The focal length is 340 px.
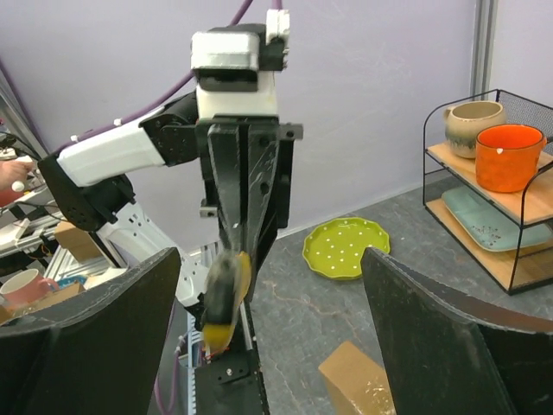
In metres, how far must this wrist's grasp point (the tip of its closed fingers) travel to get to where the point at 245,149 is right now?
0.117

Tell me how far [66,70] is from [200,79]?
587 mm

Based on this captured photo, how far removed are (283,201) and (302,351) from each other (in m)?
0.419

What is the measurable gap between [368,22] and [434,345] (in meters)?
0.790

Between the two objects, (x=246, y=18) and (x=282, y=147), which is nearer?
(x=282, y=147)

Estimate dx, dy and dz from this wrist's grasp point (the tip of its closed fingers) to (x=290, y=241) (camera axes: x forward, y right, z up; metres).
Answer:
(0.710, 0.042, -0.064)

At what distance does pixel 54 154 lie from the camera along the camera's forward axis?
1.450 ft

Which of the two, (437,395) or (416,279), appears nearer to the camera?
(437,395)

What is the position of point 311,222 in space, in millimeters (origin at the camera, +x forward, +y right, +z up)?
(960, 103, -40)

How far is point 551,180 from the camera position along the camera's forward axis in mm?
551

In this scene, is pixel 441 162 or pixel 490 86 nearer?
pixel 441 162

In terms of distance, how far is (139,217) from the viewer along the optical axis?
20.51 inches

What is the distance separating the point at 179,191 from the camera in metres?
0.836

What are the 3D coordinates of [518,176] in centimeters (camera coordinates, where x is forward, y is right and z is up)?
(53.0, 38.7, 5.0)

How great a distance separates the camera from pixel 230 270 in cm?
11.5

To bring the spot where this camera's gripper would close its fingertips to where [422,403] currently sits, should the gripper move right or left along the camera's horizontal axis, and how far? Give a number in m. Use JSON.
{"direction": "right", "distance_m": 0.042}

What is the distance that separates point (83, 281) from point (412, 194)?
873 millimetres

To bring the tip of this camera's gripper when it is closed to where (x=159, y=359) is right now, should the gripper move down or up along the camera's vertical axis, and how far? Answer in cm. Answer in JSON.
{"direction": "down", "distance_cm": 3.5}

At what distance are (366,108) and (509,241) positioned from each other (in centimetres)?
42.4

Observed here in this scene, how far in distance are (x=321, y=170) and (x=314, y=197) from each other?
0.081 metres

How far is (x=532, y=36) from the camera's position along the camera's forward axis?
2.237 ft

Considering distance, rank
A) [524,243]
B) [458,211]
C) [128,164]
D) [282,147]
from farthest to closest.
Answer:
[458,211]
[524,243]
[128,164]
[282,147]

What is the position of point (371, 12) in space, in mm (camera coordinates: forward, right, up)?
(715, 205, 418)

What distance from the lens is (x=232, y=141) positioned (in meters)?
0.236

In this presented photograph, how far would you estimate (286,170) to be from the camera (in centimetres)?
28.4

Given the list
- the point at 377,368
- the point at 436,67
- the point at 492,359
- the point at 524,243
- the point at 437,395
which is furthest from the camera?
the point at 436,67

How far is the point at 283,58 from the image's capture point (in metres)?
0.215
